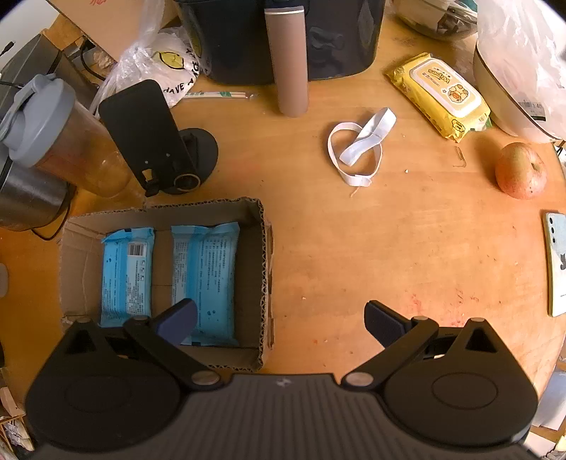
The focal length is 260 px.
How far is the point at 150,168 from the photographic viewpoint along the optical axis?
23.5 cm

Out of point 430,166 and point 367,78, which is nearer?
point 430,166

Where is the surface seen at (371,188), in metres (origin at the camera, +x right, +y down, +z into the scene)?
(0.099, -0.055, 0.274)

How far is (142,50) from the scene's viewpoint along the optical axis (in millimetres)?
221

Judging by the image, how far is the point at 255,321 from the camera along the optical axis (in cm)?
25.2

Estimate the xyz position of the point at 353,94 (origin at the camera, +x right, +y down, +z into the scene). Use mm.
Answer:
(95, -189, 300)

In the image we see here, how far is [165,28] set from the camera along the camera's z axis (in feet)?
0.97

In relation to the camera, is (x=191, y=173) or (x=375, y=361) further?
(x=191, y=173)

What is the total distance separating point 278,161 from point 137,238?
18.3 centimetres

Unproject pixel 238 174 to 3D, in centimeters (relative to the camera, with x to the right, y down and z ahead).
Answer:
(-4.8, -7.2, 28.9)

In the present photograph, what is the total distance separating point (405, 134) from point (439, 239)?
135 mm

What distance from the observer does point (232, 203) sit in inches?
8.20

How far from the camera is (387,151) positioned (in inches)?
11.06

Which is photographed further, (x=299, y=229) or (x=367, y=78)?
(x=367, y=78)

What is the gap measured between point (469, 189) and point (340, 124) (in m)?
0.18

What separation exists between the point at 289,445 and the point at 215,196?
274 mm

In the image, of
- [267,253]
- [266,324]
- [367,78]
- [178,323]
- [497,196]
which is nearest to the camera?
[178,323]

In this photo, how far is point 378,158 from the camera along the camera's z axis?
0.27m

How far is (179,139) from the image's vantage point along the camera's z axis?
8.53 inches

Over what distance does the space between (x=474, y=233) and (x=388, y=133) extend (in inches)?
6.35

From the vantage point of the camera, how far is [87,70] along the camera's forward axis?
12.80 inches

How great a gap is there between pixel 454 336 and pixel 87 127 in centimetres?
31.6

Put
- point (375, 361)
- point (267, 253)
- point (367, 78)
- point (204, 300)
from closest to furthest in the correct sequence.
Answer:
point (375, 361) < point (267, 253) < point (204, 300) < point (367, 78)
